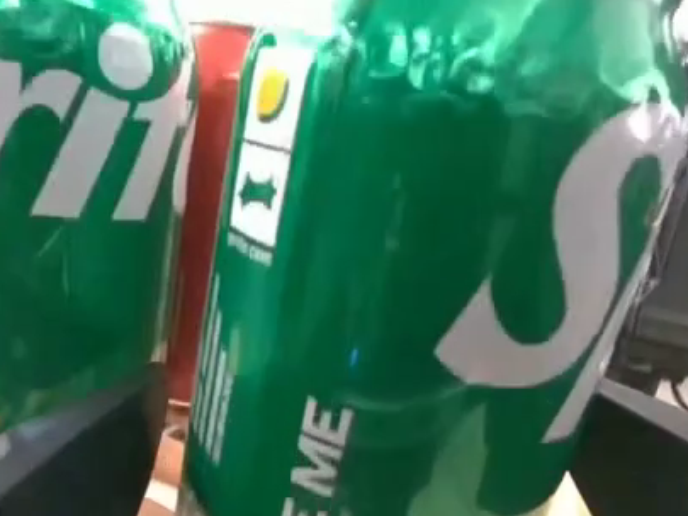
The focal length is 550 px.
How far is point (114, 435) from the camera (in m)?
0.083
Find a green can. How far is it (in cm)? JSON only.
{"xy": [422, 272], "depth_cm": 6.5}
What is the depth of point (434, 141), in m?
0.060
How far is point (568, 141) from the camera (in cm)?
6.0
